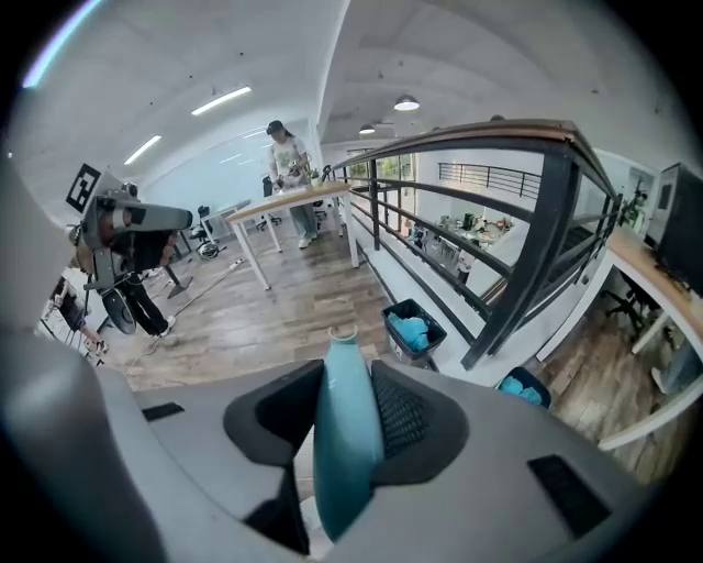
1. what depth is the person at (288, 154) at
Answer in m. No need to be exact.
1.64 metres
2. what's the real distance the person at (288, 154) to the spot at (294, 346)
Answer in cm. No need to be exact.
207 centimetres
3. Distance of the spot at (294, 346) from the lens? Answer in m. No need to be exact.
1.00 metres
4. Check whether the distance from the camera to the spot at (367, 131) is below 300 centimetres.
no
